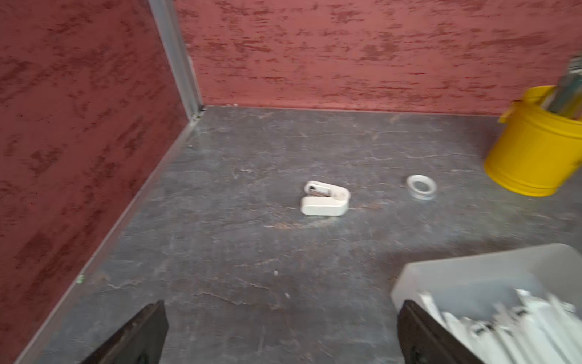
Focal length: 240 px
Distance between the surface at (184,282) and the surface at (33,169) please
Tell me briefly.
approx 0.223m
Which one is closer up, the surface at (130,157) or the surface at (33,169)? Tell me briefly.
The closer one is the surface at (33,169).
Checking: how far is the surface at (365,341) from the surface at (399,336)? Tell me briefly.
Close to 0.190m.
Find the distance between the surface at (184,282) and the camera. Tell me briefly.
Roughly 0.303m from the viewpoint.
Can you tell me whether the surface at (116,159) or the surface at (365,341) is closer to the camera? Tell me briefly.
The surface at (365,341) is nearer the lens.
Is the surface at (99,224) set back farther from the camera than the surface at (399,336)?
yes
